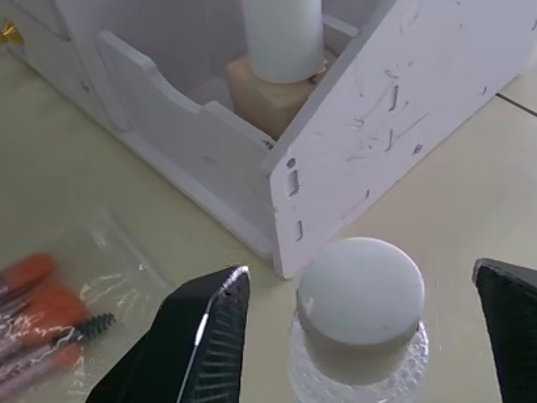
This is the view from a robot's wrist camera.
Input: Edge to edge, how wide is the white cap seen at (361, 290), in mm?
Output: about 22 millimeters
